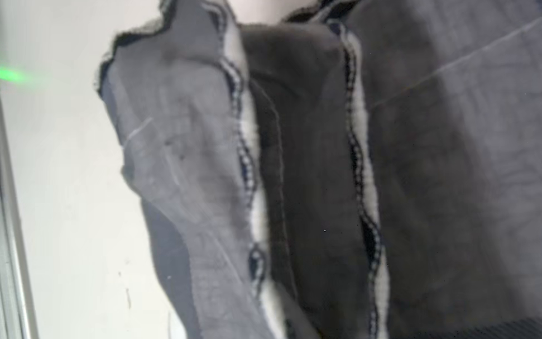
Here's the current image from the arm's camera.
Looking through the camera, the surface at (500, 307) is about 0.087 meters away.
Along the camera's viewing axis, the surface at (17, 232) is 0.283 meters out.
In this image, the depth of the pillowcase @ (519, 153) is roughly 0.085 meters.
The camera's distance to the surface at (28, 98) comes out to 0.273 meters.
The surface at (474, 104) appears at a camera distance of 0.092 meters.
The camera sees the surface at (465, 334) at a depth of 0.092 meters.
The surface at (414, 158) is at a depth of 0.101 meters.
